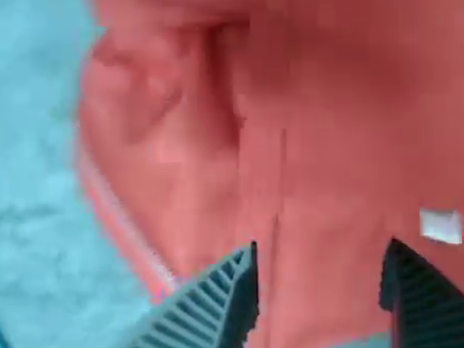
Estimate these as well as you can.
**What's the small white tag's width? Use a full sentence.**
Edge to edge, the small white tag spans 0.017 m.

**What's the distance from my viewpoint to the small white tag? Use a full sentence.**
From the lens, the small white tag is about 0.189 m away.

